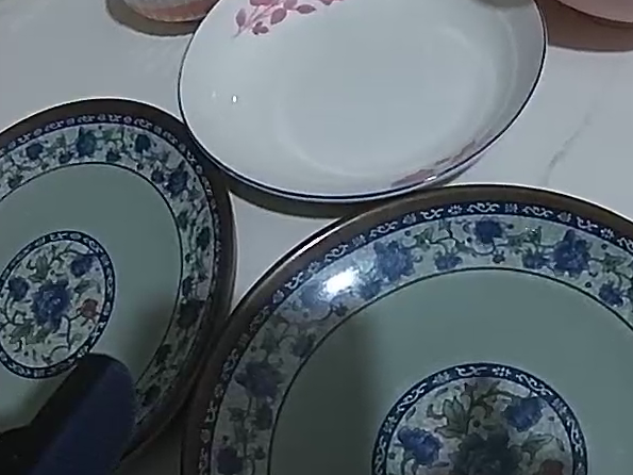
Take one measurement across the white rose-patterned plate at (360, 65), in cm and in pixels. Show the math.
Physical span ~ 17.1 cm
Edge pixels: (182, 112), (543, 22)
Span in the image = sqrt((543 - 182)**2 + (112 - 22)**2) = 372 px
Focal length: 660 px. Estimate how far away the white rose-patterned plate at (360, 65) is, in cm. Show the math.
Depth = focal length * physical span / span in the image = 660 * 17.1 / 372 = 30.3 cm
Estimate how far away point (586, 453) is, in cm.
20.2
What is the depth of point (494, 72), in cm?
30.3
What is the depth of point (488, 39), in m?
0.32
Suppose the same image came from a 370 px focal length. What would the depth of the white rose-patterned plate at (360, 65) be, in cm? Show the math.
Depth = focal length * physical span / span in the image = 370 * 17.1 / 372 = 17.0 cm
